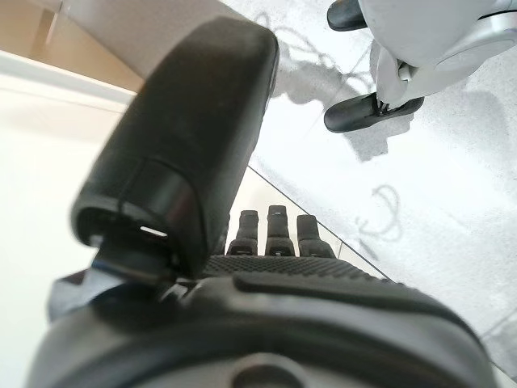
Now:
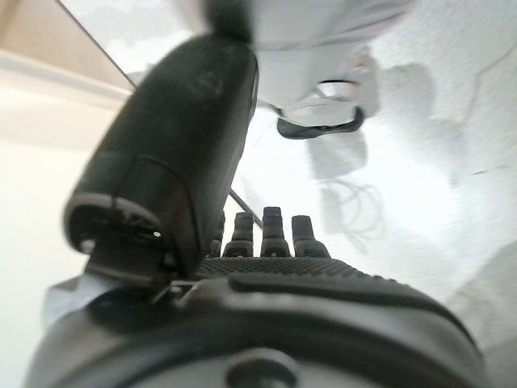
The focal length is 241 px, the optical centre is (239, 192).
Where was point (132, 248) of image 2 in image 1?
on the gripper
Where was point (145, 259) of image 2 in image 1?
on the gripper
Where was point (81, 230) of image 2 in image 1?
on the gripper
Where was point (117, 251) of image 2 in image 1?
on the gripper
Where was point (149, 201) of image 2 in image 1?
on the gripper
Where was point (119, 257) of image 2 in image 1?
on the gripper
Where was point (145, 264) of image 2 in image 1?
on the gripper
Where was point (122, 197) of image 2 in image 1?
on the gripper
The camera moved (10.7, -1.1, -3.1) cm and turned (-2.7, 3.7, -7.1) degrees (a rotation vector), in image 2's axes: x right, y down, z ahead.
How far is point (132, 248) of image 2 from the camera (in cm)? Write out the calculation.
Same point in image 1: it moves with the camera, so can't triangulate
Depth ≈ 5.4 cm
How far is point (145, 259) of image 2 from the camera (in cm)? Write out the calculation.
Same point in image 1: it moves with the camera, so can't triangulate
Depth ≈ 5.4 cm
